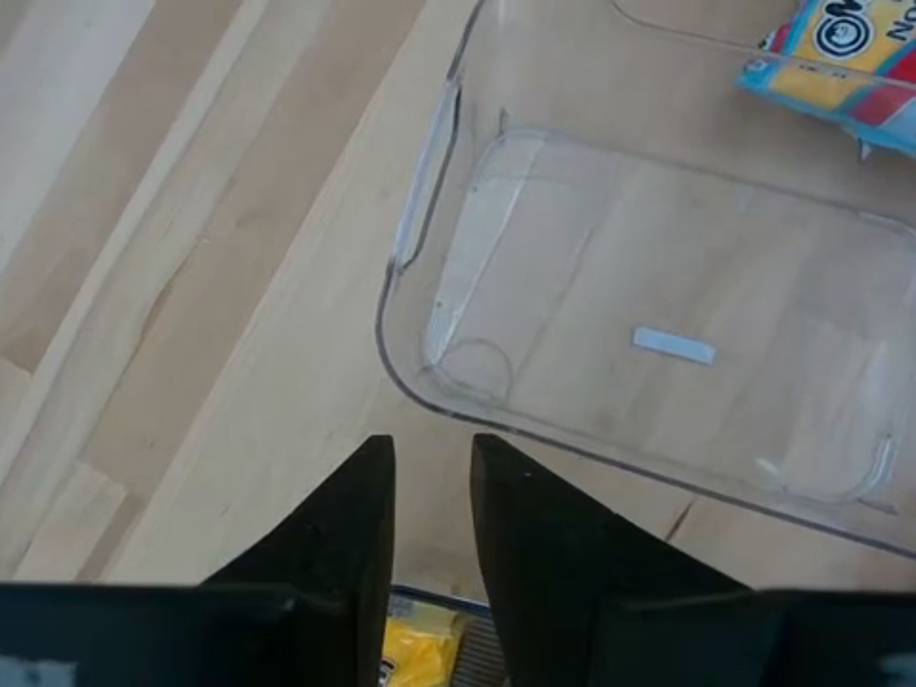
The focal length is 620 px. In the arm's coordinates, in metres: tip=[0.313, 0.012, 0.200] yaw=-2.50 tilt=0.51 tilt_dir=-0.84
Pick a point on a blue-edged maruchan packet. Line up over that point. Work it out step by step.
Blue-edged maruchan packet: pixel (897, 39)
Going straight down, the gripper lands at: (415, 451)
Offset right in the picture: about 0.215 m
Offset up in the picture: about 0.180 m
Picture right, in the arm's axes = (cos(yaw), sin(yaw)) = (cos(-2.50), sin(-2.50)) = (-0.801, -0.598)
Picture up, in the arm's axes = (-sin(yaw), cos(yaw)) = (0.598, -0.801)
Move = offset right * picture right + offset up * picture up = 0.215 * (-0.801, -0.598) + 0.180 * (0.598, -0.801) = (-0.065, -0.273) m
Target = tip + move = (0.313, 0.012) + (-0.065, -0.273) = (0.248, -0.261) m
Length of the move = sqrt((-0.065)^2 + (-0.273)^2) = 0.281 m
Lined up before the move (within 0.02 m)? 0.281 >= 0.02, so no
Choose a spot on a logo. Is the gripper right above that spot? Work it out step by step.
Logo: pixel (844, 31)
Going straight down, the gripper lands at: (415, 451)
Offset right in the picture: about 0.197 m
Offset up in the picture: about 0.189 m
Picture right, in the arm's axes = (cos(yaw), sin(yaw)) = (cos(-2.50), sin(-2.50)) = (-0.801, -0.598)
Picture up, in the arm's axes = (-sin(yaw), cos(yaw)) = (0.598, -0.801)
Move = offset right * picture right + offset up * picture up = 0.197 * (-0.801, -0.598) + 0.189 * (0.598, -0.801) = (-0.045, -0.269) m
Target = tip + move = (0.313, 0.012) + (-0.045, -0.269) = (0.268, -0.257) m
Length of the move = sqrt((-0.045)^2 + (-0.269)^2) = 0.273 m
Lined up (within 0.02 m)? 0.273 >= 0.02, so no
